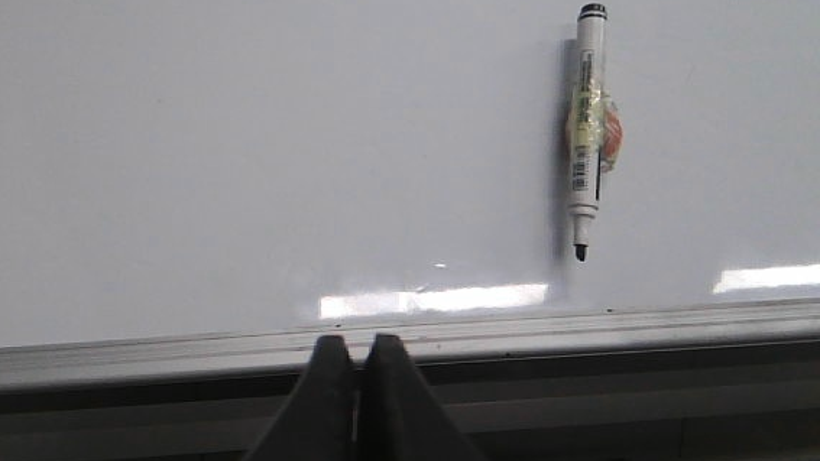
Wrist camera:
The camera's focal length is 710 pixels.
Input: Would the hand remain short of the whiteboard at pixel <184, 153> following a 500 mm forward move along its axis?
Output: no
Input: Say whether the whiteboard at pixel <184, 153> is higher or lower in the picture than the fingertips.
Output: The whiteboard at pixel <184, 153> is higher in the picture.
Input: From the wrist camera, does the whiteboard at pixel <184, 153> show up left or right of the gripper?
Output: Going by the photo, left.
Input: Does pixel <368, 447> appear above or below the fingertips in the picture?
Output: Pixel <368, 447> appears below the fingertips in the picture.
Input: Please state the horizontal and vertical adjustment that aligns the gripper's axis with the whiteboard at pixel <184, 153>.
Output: Move the gripper 83 mm left and 39 mm down.
